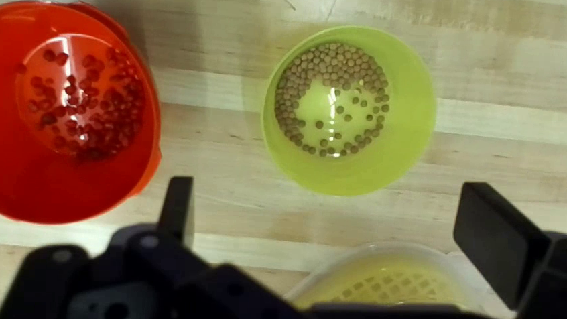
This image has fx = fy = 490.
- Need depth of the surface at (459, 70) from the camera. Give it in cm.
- I'd say 39 cm.
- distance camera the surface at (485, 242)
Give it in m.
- Estimated at 0.15 m.
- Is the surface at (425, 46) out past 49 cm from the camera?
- no
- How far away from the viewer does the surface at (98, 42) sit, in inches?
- 14 in.
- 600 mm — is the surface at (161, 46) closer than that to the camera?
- yes
